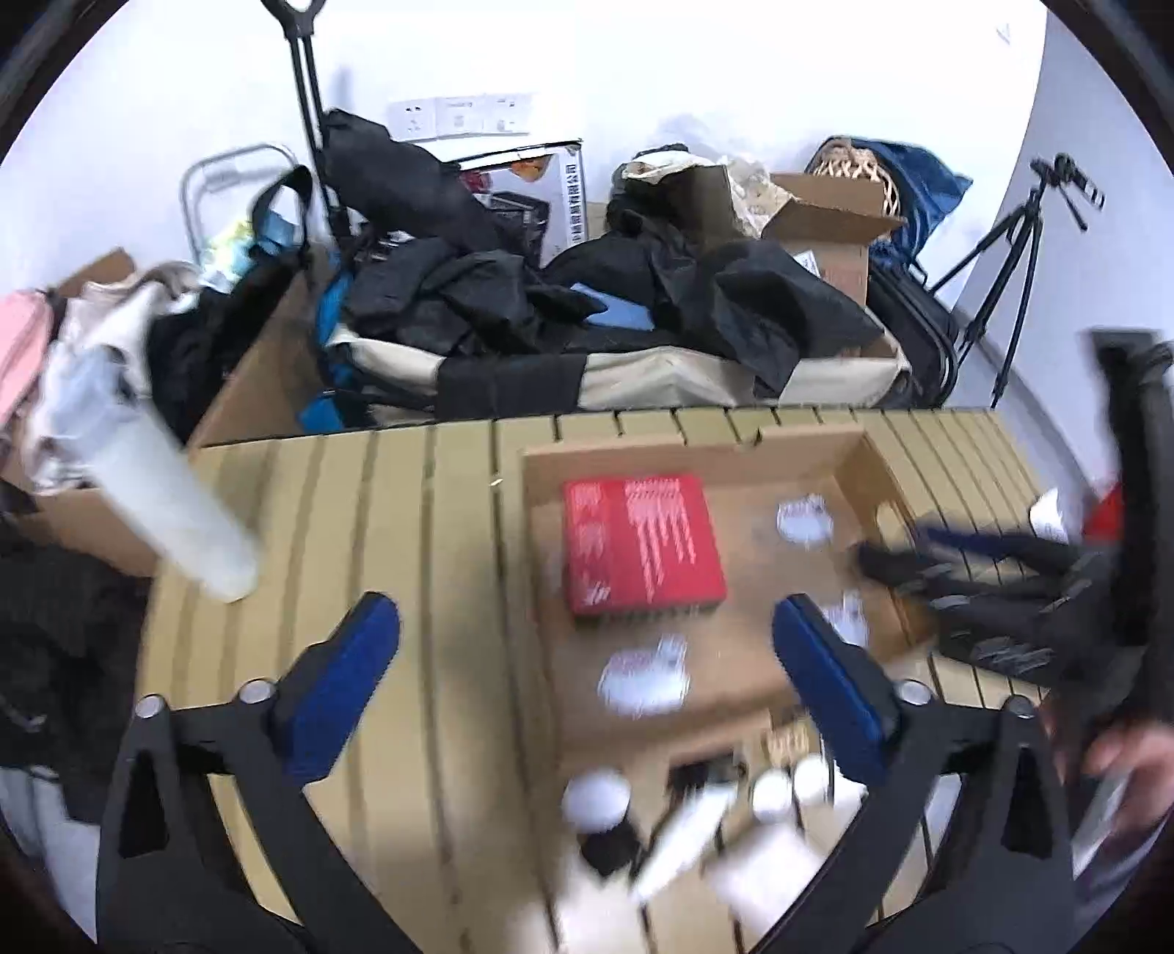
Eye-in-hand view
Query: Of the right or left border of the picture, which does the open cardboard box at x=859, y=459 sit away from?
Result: left
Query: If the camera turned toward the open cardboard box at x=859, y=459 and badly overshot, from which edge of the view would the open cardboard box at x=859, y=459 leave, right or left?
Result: left
